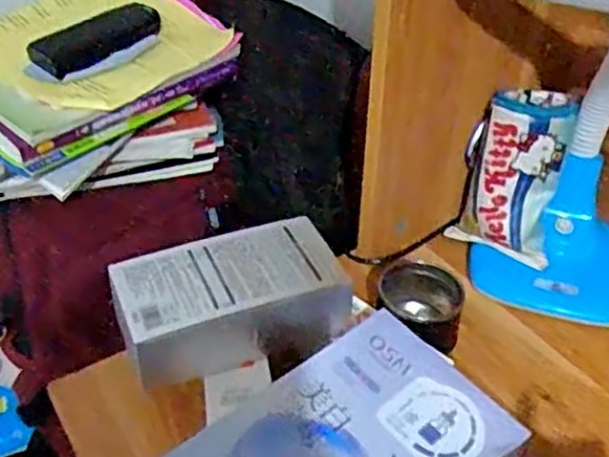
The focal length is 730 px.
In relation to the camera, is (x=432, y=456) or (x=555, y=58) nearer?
(x=432, y=456)

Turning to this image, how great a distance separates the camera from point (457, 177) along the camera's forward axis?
72.2 cm

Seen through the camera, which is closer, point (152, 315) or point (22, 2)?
point (152, 315)

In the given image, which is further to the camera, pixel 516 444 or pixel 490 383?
pixel 490 383

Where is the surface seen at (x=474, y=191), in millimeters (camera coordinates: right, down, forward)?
(158, -35, 698)

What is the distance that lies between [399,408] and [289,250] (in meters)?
0.141

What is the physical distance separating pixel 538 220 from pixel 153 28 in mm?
500

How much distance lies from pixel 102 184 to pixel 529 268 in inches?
18.54

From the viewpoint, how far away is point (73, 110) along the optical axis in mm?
772

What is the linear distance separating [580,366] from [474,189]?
0.587 ft

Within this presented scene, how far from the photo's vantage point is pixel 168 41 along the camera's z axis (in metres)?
0.870

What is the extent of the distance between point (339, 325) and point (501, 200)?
0.691 ft

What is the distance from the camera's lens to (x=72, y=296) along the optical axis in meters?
0.855

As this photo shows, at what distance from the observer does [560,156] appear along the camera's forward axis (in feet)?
2.162

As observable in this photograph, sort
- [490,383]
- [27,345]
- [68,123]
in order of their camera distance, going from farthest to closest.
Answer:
[27,345] > [68,123] > [490,383]

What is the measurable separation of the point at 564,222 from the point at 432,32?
23.1 cm

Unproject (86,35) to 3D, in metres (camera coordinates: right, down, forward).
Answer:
(-0.261, -0.231, 0.847)

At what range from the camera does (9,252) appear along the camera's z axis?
0.815 meters

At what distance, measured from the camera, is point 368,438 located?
479mm

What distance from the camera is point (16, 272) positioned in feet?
2.673

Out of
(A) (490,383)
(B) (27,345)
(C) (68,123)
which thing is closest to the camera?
(A) (490,383)

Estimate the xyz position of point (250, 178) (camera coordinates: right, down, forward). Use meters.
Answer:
(-0.068, -0.064, 0.918)

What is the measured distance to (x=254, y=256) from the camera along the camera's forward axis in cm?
55.3
